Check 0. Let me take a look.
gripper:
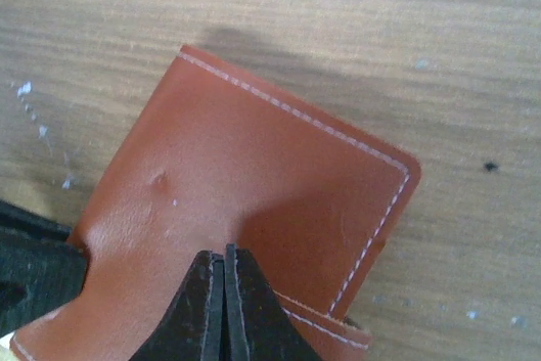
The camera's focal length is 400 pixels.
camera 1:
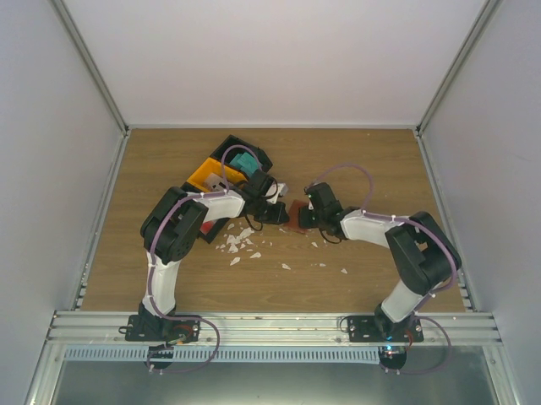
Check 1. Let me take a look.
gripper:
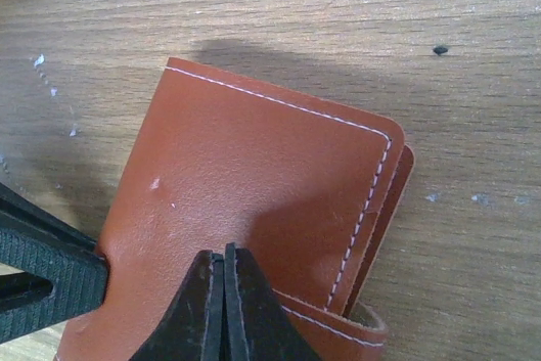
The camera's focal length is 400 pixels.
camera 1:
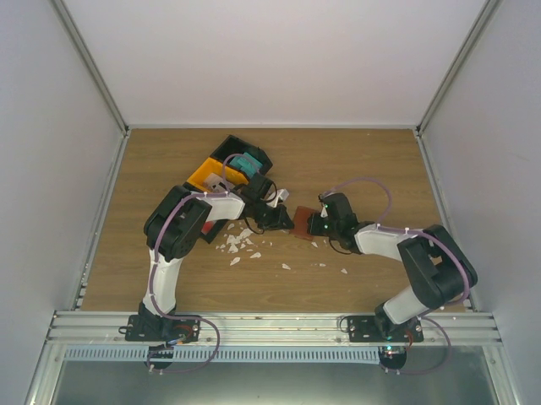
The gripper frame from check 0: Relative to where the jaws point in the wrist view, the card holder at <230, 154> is 0.8 inches up.
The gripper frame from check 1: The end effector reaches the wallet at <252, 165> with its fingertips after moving 0.3 inches to the right, 0.7 inches up and 0.8 inches forward.
